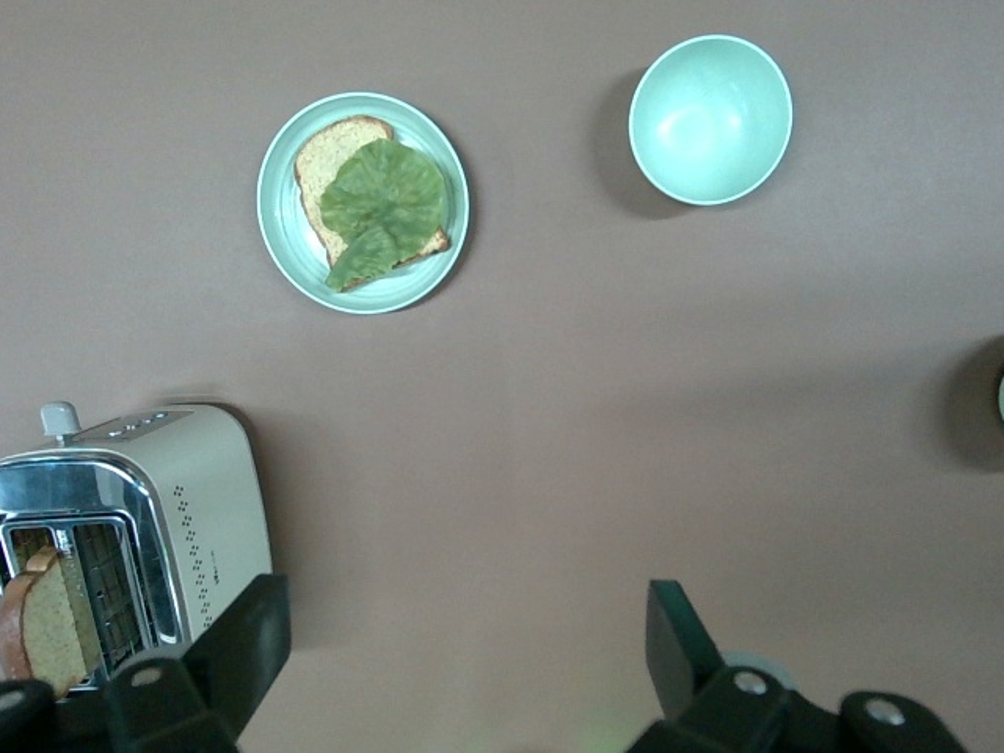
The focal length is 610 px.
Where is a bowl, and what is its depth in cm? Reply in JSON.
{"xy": [709, 121], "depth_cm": 54.6}
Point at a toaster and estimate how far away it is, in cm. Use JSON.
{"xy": [145, 498], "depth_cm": 46.5}
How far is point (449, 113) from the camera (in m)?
0.566
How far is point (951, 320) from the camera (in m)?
0.581
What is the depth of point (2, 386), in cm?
63.7
